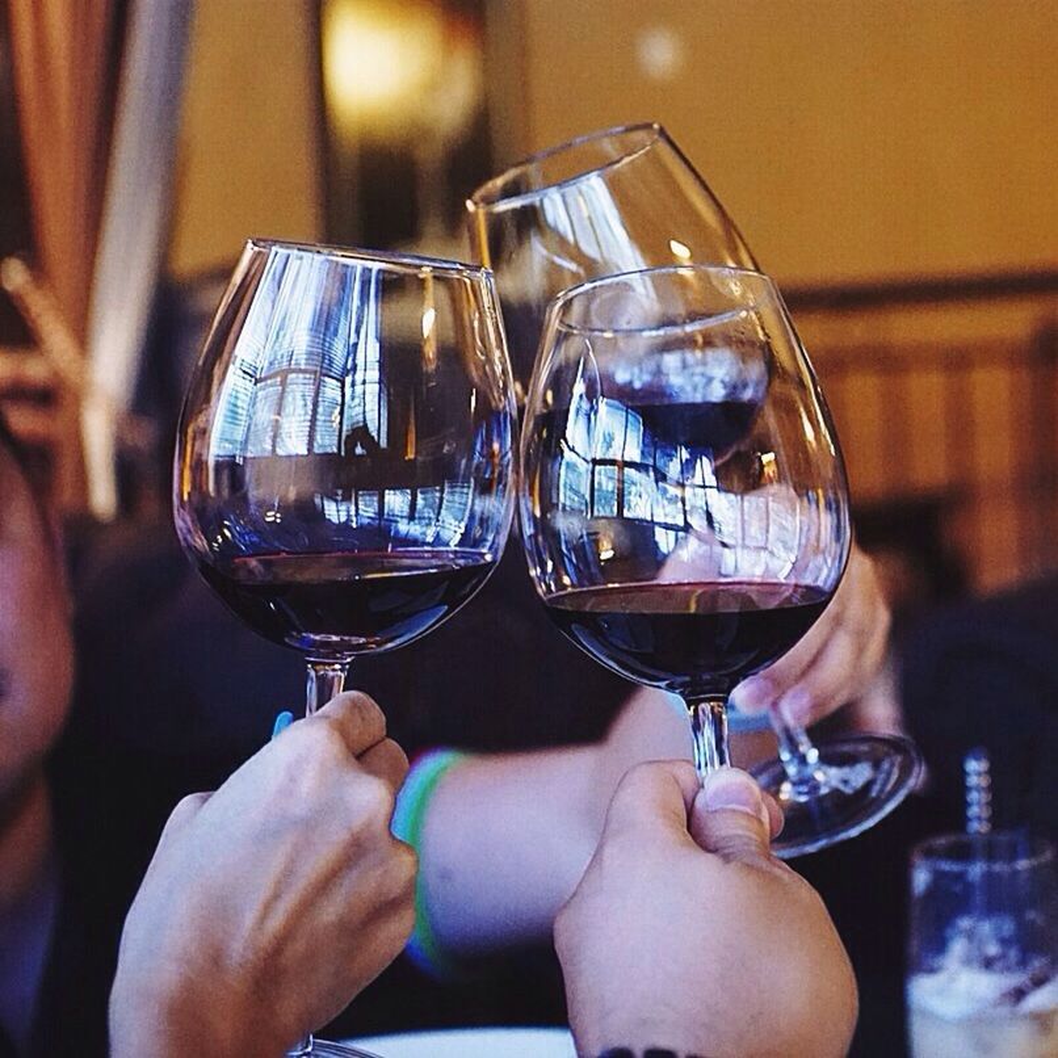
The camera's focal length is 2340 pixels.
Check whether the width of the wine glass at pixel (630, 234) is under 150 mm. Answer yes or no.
Yes.

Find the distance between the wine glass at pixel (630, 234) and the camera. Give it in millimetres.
709 mm.

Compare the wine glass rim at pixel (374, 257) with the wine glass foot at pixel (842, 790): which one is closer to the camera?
The wine glass rim.

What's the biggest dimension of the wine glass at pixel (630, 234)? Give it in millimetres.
228 mm.

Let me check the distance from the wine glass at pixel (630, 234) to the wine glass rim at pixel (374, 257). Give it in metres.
0.135 m.

